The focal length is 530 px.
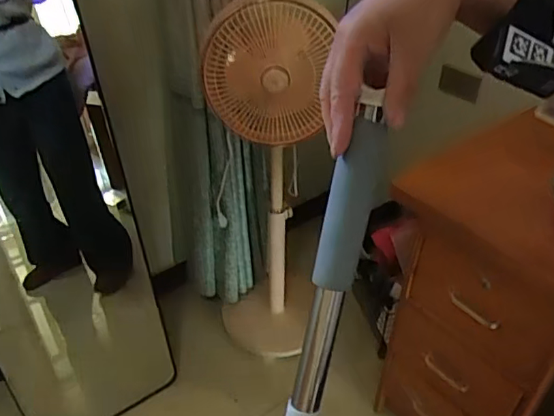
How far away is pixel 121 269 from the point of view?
2004 mm

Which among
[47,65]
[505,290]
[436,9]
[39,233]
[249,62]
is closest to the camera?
[436,9]

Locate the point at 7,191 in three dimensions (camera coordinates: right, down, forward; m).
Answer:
(-1.076, -0.060, 2.182)

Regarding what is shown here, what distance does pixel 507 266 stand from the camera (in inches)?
32.56

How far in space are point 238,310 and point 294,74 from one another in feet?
2.77

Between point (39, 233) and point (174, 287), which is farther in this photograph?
point (39, 233)

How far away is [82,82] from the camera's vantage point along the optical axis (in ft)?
7.12

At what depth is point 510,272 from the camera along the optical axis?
2.726 feet

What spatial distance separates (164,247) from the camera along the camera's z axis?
5.214ft

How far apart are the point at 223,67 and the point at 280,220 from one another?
0.50m

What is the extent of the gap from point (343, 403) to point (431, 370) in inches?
16.24

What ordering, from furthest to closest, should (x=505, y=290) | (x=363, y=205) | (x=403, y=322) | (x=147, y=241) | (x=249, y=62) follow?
(x=147, y=241)
(x=403, y=322)
(x=249, y=62)
(x=505, y=290)
(x=363, y=205)

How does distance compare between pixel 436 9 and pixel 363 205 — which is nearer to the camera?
pixel 436 9

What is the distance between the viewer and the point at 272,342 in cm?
151.0

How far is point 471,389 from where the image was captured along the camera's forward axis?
1.02 meters

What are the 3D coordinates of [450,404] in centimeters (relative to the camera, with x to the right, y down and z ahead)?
(36.2, 41.0, 108.2)

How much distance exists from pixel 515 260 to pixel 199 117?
778mm

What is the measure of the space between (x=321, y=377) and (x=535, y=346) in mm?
599

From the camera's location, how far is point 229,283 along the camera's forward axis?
159.0 cm

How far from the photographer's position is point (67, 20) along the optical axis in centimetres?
221.2

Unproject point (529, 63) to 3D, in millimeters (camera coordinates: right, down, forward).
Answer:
(170, -97, 358)

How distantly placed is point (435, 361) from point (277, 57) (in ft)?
2.24

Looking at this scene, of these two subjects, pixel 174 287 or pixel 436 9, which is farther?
pixel 174 287
